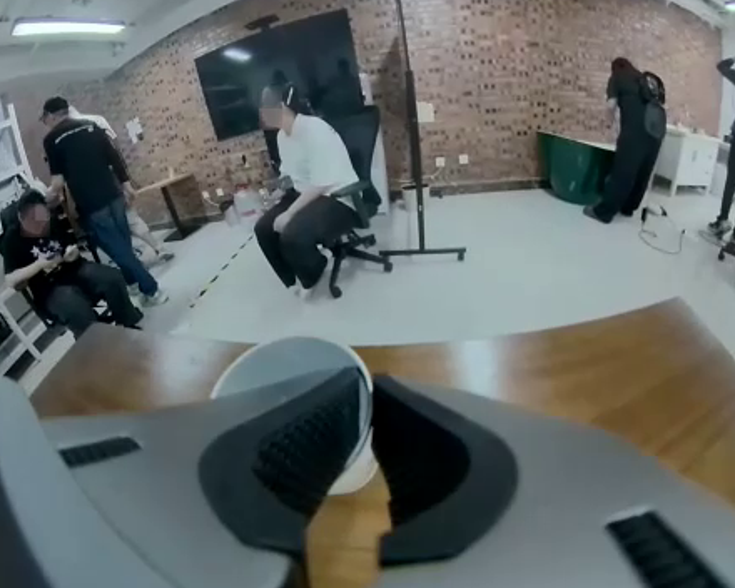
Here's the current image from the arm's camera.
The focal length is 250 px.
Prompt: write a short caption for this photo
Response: a gripper reaches toward a table while people sit and stand around a room with a brick wall.

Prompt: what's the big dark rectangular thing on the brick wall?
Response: it looks like a large flat screen, and it seems to be turned off.

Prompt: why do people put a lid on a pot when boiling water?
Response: the lid traps heat, so the water boils faster.

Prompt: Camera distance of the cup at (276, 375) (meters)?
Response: 0.13 metres.

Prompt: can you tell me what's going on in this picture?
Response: a gripper with black fingertips is over a wooden table by a whitish round container, with several people sitting or standing in a bright room behind it.

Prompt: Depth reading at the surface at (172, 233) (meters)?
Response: 2.79 metres.

